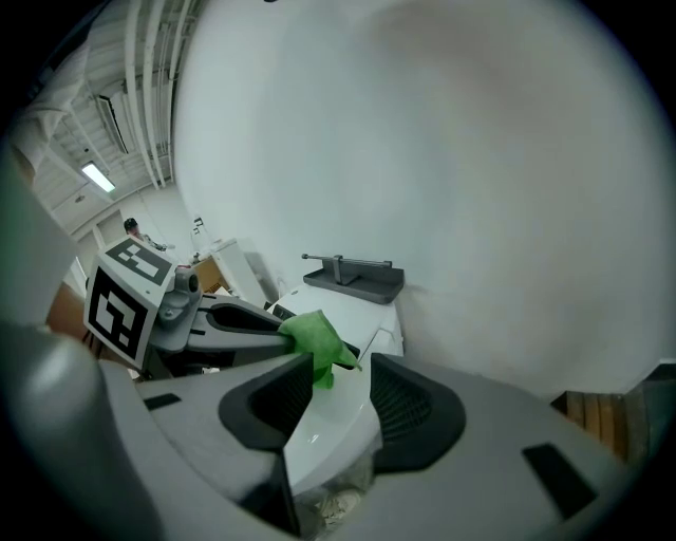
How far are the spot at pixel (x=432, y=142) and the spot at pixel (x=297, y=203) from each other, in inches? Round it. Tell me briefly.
The distance from the spot at pixel (x=432, y=142) to the spot at pixel (x=297, y=203) is 16 in.

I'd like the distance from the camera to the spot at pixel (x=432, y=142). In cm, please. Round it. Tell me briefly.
In camera coordinates, the spot at pixel (x=432, y=142) has a depth of 21 cm.

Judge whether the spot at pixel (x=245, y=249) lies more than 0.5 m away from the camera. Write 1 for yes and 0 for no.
1

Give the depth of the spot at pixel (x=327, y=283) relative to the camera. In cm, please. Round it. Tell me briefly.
The z-distance from the camera to the spot at pixel (x=327, y=283) is 43 cm.

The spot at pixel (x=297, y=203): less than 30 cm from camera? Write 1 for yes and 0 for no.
0

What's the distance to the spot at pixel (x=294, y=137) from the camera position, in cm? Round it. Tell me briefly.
The estimated depth of the spot at pixel (x=294, y=137) from the camera is 36 cm.

